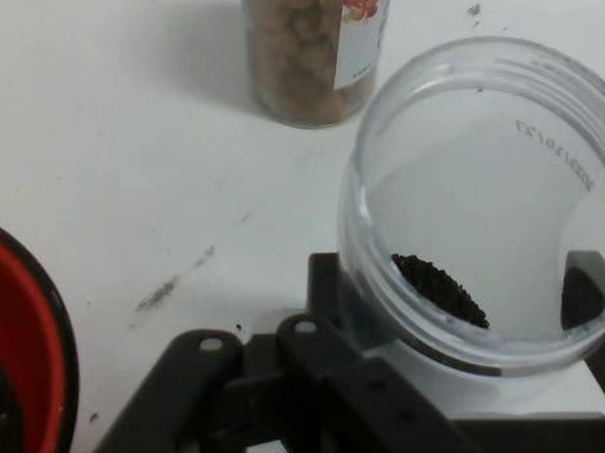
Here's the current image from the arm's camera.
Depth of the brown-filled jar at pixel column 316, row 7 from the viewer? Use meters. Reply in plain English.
The brown-filled jar at pixel column 316, row 7 appears at a camera distance of 0.31 m.

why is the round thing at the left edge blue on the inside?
It isn't blue, its inside is red with a black rim.

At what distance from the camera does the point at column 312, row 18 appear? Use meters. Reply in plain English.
Measured from the camera, the point at column 312, row 18 is 0.31 m away.

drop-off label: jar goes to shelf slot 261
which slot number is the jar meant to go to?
slot 261

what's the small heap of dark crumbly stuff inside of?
the open clear container

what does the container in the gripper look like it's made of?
It looks like clear plastic.

